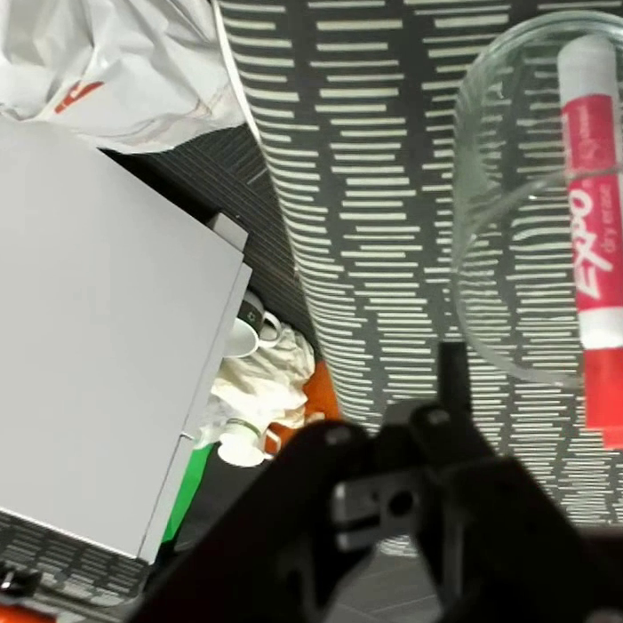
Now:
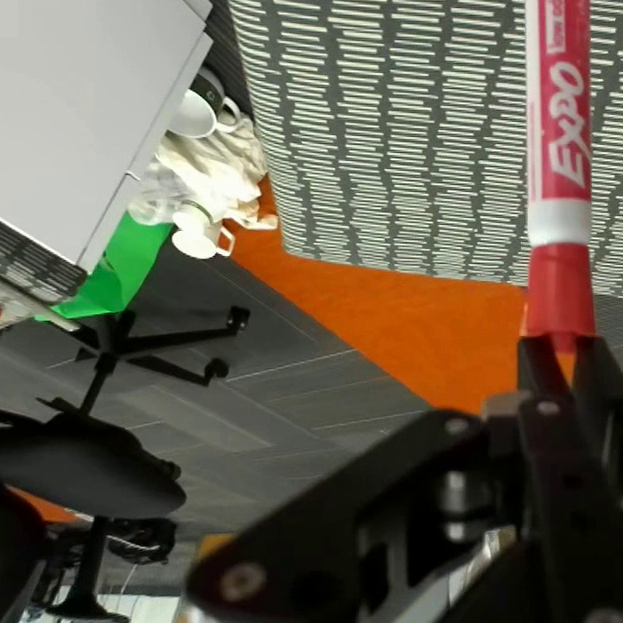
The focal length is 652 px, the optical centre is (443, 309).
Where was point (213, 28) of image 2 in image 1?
[250, 254]
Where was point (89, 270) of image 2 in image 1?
[151, 559]
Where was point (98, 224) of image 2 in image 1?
[156, 500]
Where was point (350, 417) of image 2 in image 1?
[412, 592]
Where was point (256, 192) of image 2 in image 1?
[303, 399]
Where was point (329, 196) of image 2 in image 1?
hidden
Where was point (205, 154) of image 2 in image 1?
[250, 373]
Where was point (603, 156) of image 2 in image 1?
out of view
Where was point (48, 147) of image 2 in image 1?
[101, 433]
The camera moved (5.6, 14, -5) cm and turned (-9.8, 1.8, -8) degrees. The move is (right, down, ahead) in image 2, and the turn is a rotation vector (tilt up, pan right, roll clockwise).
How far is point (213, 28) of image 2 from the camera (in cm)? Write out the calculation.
Same point in image 1: (250, 254)
Lens distortion: small
With the camera's turn undone = (250, 254) rotated by (9.8, -1.8, 8) degrees = (239, 109)
Parallax in y = 109 - 28 = 81 px
Pixels from centre = 109 - 309 = -200 px
Depth = (focal length × move down - pixels from centre × move ahead) / parallax = (652 × 14 - (-200) × (-5)) / 81 = (9128 - 1000) / 81 = 8128 / 81 = 100.3 cm
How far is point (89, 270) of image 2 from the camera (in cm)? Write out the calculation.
Same point in image 1: (151, 559)
Lens distortion: small
With the camera's turn undone = (151, 559) rotated by (9.8, -1.8, 8) degrees = (116, 399)
Parallax in y = 399 - 270 = 129 px
Pixels from centre = 399 - 309 = 90 px
Depth = (focal length × move down - pixels from centre × move ahead) / parallax = (652 × 14 - 90 × (-5)) / 129 = (9128 - (-450)) / 129 = 9578 / 129 = 74.2 cm
